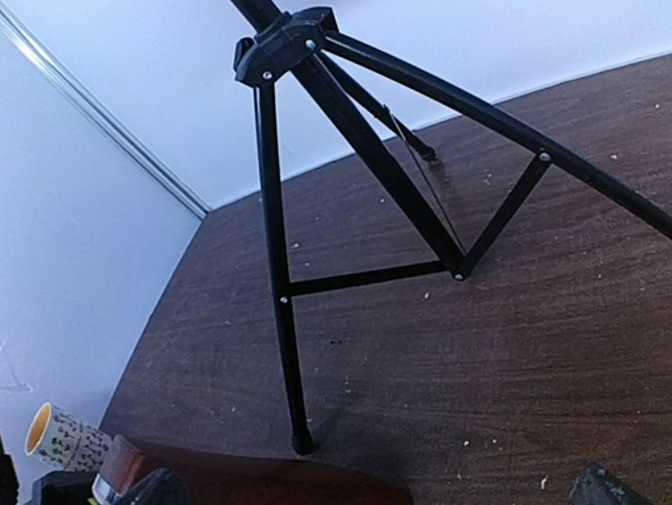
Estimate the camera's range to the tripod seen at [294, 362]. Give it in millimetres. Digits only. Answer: 334
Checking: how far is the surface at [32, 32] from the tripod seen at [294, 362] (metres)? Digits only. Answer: 0.878
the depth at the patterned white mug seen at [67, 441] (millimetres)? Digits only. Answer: 525
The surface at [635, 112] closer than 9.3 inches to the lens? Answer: no
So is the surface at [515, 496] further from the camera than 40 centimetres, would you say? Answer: no
